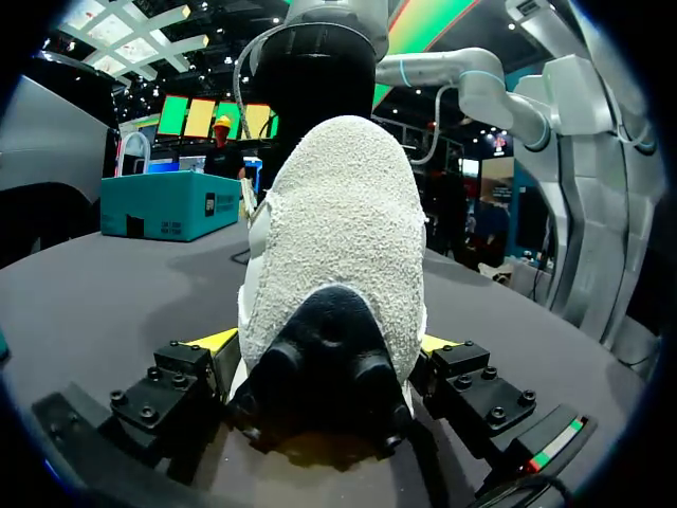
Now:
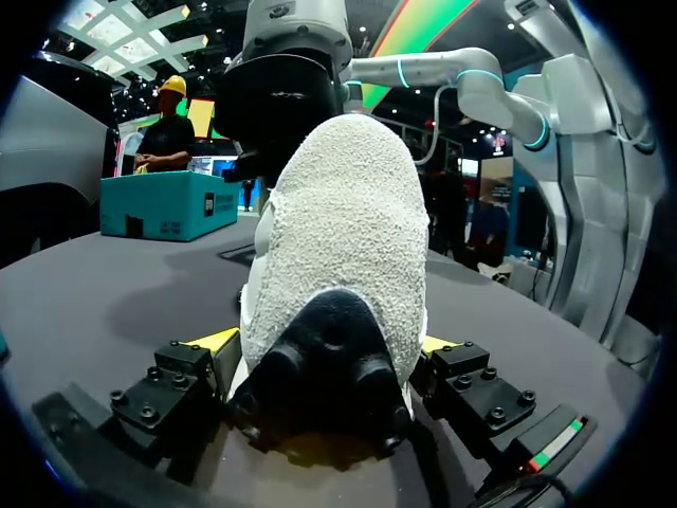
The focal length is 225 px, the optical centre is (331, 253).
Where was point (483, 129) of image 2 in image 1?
[484, 129]
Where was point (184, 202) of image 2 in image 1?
[185, 203]
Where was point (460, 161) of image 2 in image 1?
[461, 161]
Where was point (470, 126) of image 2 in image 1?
[470, 126]
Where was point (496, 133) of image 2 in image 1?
[497, 134]
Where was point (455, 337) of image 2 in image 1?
[455, 337]
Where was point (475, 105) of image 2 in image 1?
[476, 105]
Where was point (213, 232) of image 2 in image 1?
[213, 232]
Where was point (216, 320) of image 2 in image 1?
[219, 322]
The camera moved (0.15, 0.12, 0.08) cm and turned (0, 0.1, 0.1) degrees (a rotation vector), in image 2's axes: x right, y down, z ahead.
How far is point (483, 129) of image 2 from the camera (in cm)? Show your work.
Same point in image 1: (484, 129)
Lens distortion: too large to triangulate
Estimated depth ~ 333.9 cm
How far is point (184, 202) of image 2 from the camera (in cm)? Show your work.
Same point in image 1: (185, 203)
Lens distortion: too large to triangulate
Estimated depth ~ 35.8 cm
